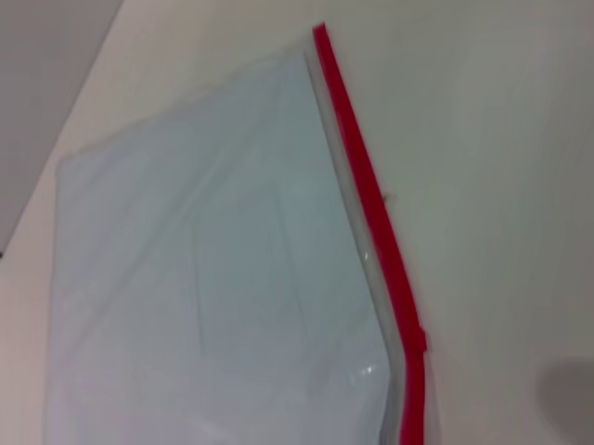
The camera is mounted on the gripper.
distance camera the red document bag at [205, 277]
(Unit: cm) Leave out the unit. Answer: 34.9
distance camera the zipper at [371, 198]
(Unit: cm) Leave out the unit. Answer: 32.2
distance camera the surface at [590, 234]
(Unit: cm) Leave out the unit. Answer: 26.0
